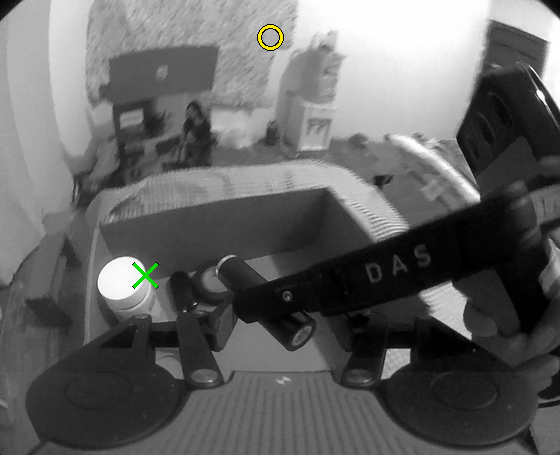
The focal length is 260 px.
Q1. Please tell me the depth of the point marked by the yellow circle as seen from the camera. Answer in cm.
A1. 136

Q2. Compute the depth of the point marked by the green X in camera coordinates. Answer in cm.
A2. 22

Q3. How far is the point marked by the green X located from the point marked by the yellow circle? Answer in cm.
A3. 178

